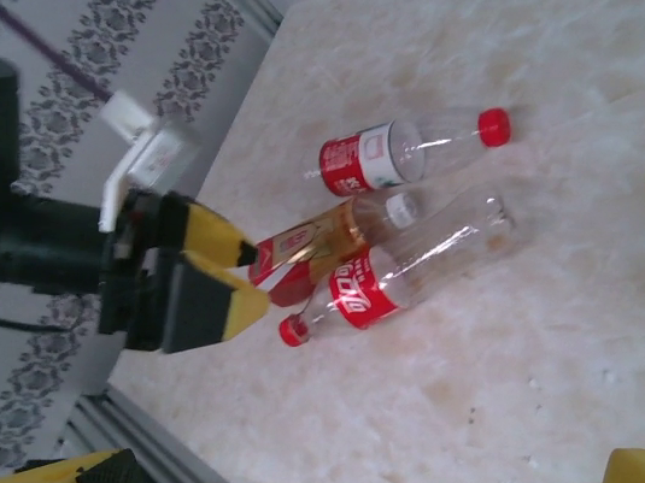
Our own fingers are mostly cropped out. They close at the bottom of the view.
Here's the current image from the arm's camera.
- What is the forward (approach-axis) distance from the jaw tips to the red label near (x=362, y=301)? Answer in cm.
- Roughly 29.0 centimetres.
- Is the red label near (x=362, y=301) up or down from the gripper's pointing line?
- Down.
